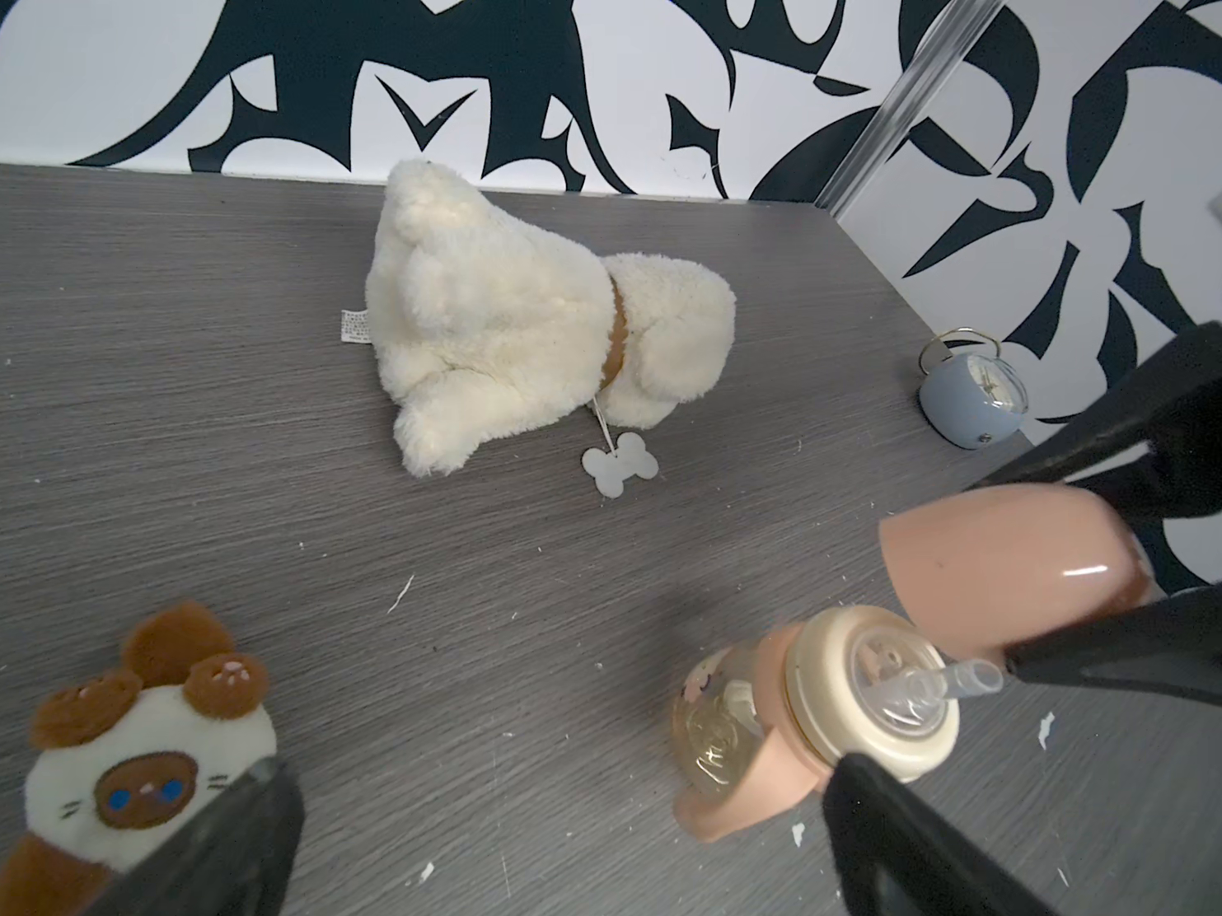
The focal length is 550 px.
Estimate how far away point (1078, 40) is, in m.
0.57
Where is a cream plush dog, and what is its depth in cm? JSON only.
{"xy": [513, 324], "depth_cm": 29.5}
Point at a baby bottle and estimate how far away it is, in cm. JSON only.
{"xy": [843, 684], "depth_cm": 19.6}
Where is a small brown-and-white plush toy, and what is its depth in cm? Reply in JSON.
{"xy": [145, 739], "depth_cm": 19.3}
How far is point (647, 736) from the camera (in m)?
0.29
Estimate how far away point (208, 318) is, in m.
0.34
